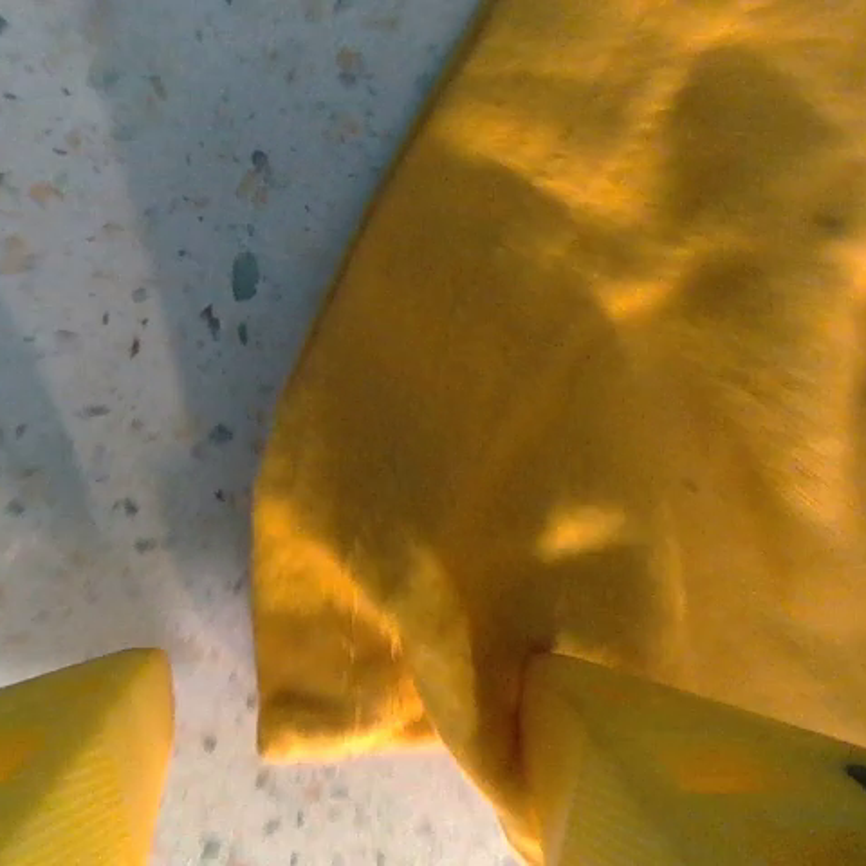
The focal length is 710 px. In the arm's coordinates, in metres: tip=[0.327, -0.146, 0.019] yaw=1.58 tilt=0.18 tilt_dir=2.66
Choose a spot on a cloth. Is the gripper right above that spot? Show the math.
Cloth: at (596, 410)
Spot straight below the gripper: (343, 689)
Offset right in the image ≈ 0.030 m
Offset up in the image ≈ 0.038 m
Image right, in the arm's axes = (cos(yaw), sin(yaw)) = (cos(1.58), sin(1.58)) = (-0.009, 1.000)
Image up, in the arm's axes = (-sin(yaw), cos(yaw)) = (-1.000, -0.009)
Move = offset right * image right + offset up * image up = 0.030 * (-0.009, 1.000) + 0.038 * (-1.000, -0.009) = (-0.038, 0.030) m
Target = tip + move = (0.327, -0.146) + (-0.038, 0.030) = (0.289, -0.116) m
Distance to move = sqrt((-0.038)^2 + 0.030^2) = 0.048 m
Lined up (within 0.02 m)? 0.048 >= 0.02, so no
